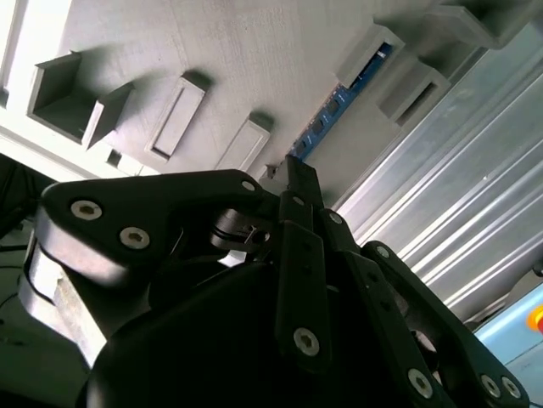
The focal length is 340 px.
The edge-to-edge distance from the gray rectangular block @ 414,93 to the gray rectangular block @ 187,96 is 10.6 centimetres.
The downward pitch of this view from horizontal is 57 deg.
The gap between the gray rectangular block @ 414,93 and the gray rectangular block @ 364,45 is 2.0 centimetres.
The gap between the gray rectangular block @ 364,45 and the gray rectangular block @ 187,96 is 7.7 centimetres.
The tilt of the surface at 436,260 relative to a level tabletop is 1 deg.
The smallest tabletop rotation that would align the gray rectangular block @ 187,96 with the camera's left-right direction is 56 deg.
